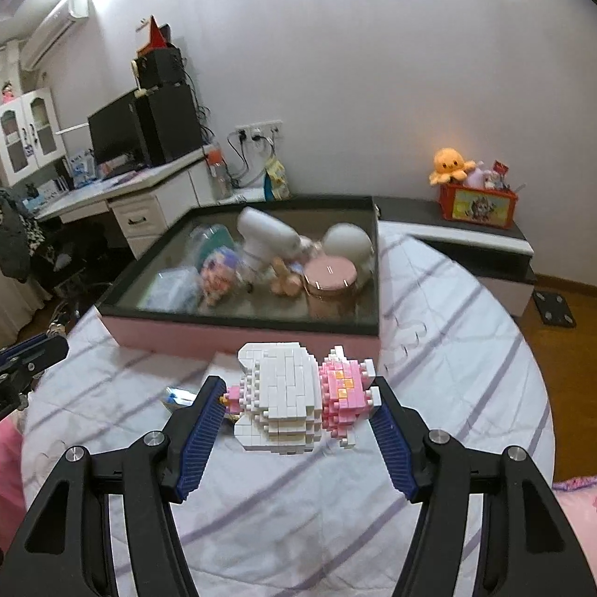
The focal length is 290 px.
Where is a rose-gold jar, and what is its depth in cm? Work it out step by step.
Location: (328, 276)
Endpoints: (305, 287), (354, 287)
Size in the image = 354 − 305 = 49 px
Actual size ≈ 4.0 cm
Distance from the camera = focal length × actual size ÷ size in the image = 290 × 4.0 ÷ 49 = 23.7 cm
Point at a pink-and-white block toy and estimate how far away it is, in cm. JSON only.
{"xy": [284, 398], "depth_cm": 9.2}
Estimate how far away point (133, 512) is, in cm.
4.4
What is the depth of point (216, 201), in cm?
134.5
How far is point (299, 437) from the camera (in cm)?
9.0
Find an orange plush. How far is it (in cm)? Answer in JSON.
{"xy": [450, 166], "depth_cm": 89.4}
